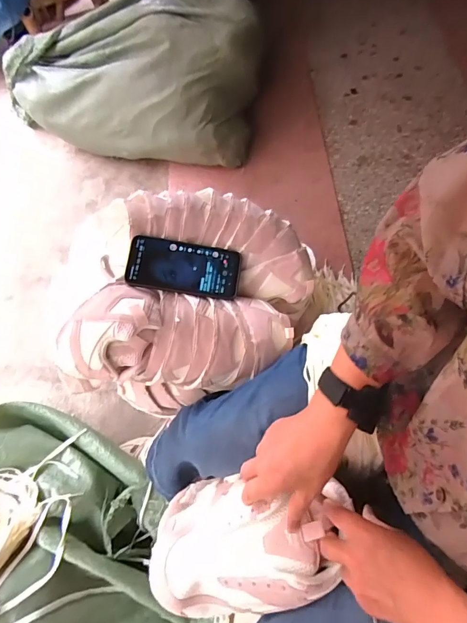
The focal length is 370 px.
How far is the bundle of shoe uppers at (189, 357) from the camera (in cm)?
54.5
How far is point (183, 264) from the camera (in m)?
0.567
